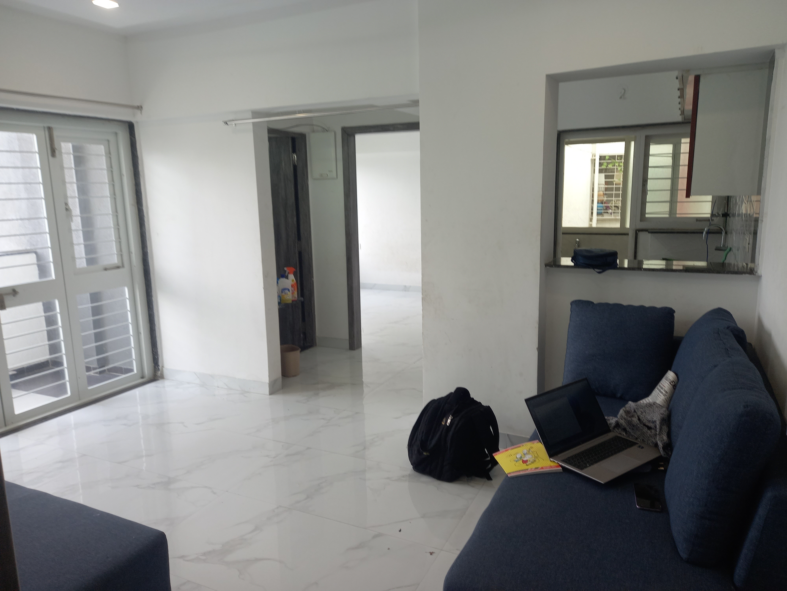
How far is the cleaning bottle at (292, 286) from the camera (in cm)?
476.0
